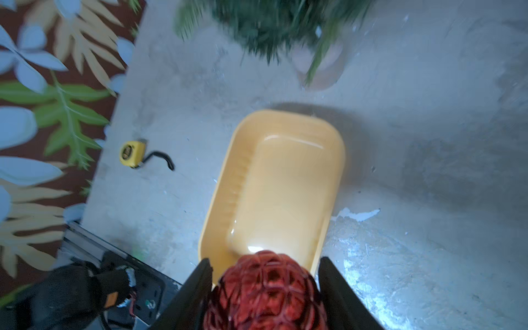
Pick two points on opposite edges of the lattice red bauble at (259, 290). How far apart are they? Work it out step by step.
Actual span ≈ 4.3 cm
Endpoints: (213, 290), (317, 290)
Span in the image = 317 - 213 = 104 px
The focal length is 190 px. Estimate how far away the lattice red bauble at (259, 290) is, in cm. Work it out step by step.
Distance = focal length * actual span / span in the image = 190 * 4.3 / 104 = 7.9 cm
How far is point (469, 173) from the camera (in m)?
0.22
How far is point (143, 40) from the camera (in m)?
0.56
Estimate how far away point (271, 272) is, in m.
0.08
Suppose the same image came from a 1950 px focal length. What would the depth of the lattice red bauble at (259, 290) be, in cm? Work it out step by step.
Distance = focal length * actual span / span in the image = 1950 * 4.3 / 104 = 80.6 cm
